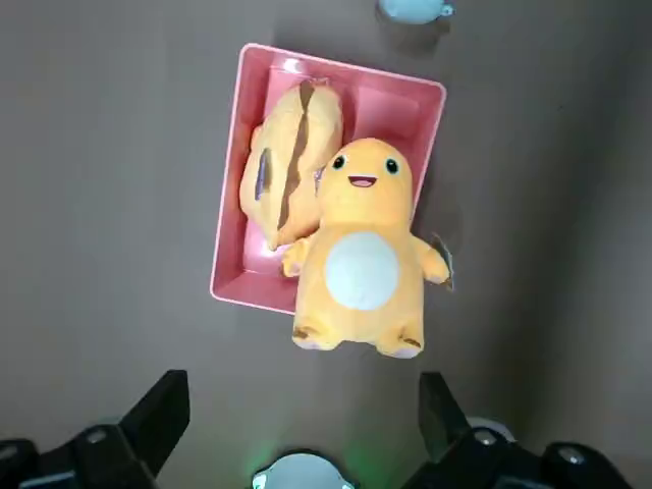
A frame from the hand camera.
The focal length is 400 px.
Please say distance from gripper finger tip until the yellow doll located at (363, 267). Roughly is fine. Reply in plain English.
My estimate: 258 millimetres.
